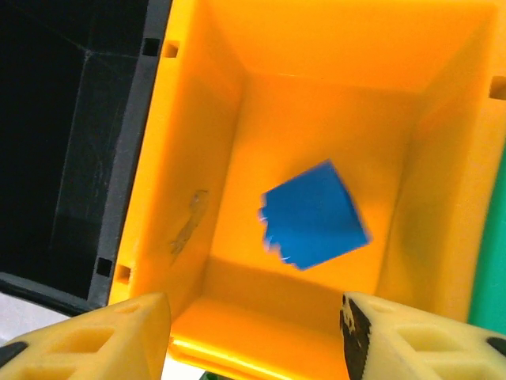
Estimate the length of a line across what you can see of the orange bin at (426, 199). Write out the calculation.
Real span ≈ 12.0 cm
Edges: (134, 190), (492, 190)
Apparent span = 492 - 134 = 358 px
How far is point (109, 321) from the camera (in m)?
0.072
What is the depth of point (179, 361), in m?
0.155
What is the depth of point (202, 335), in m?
0.152
